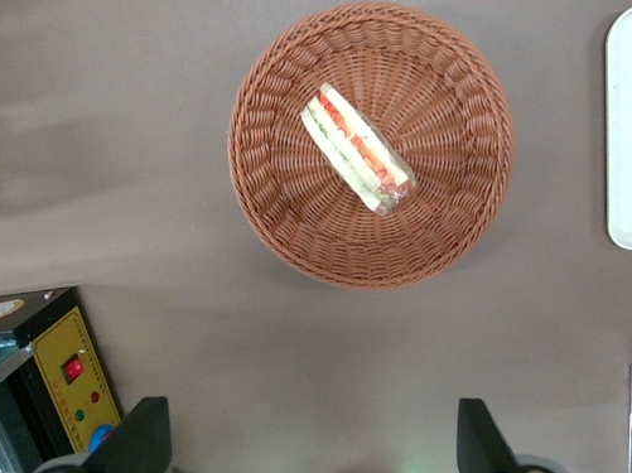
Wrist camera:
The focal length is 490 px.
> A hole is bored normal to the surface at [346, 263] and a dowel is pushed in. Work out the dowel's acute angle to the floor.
32°
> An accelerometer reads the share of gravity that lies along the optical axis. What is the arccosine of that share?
19°
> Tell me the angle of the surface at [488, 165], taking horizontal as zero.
63°
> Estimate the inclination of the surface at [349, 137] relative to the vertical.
49°
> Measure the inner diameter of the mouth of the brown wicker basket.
10.8 inches
